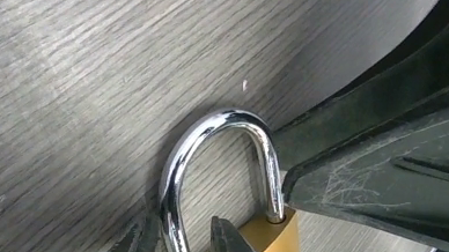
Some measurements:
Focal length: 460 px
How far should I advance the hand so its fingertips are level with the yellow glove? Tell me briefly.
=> This photo doesn't show any yellow glove.
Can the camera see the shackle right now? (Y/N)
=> Y
